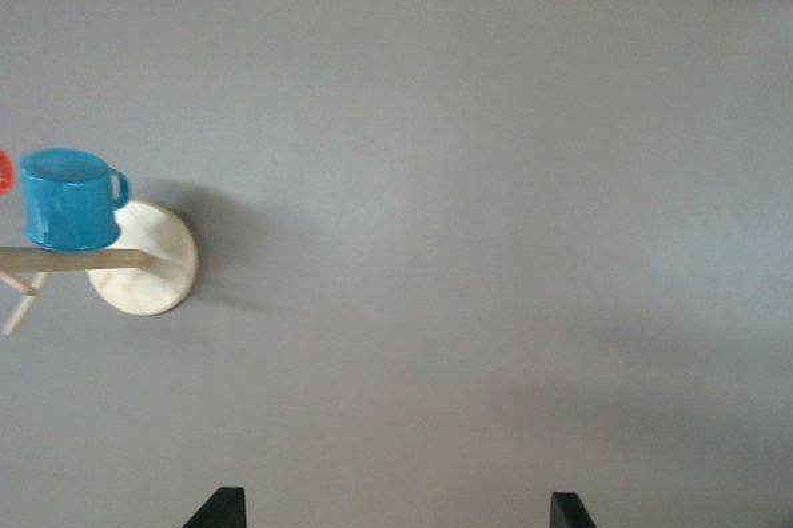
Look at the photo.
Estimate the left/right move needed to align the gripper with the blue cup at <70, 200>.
11.8 in left, roughly.
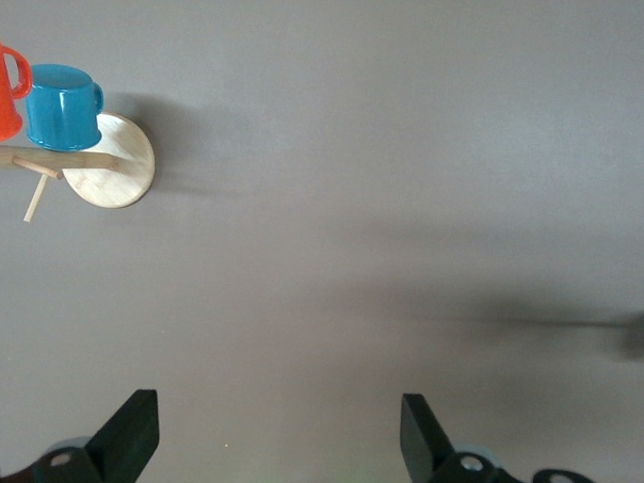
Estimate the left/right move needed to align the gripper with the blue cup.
9.5 in left, roughly.
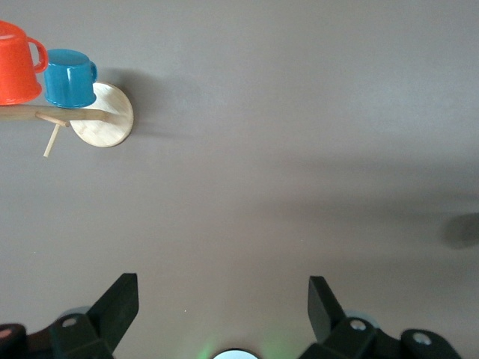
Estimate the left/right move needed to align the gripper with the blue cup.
9.8 in left, roughly.
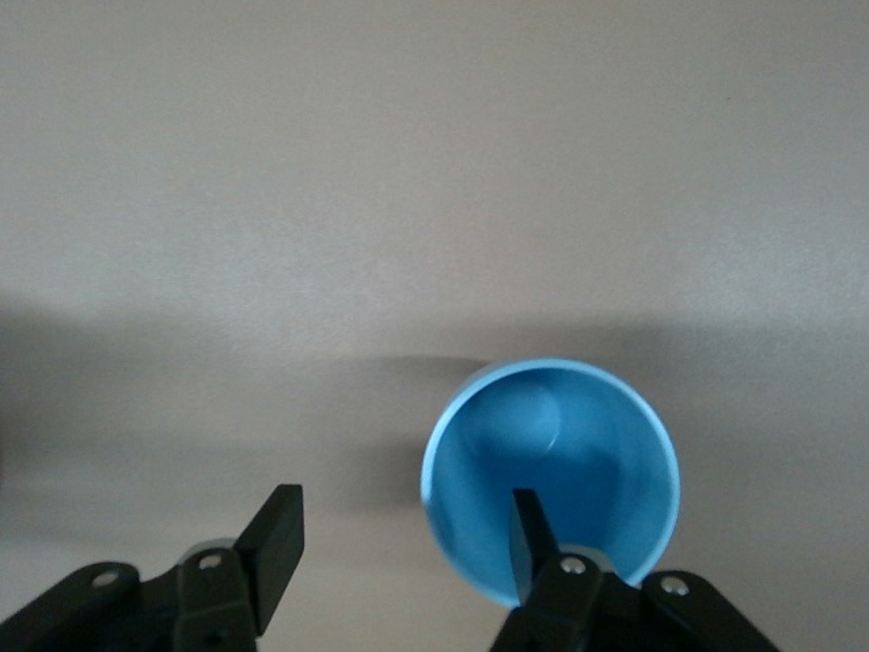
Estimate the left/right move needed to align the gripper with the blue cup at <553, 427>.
2.7 in right, roughly.
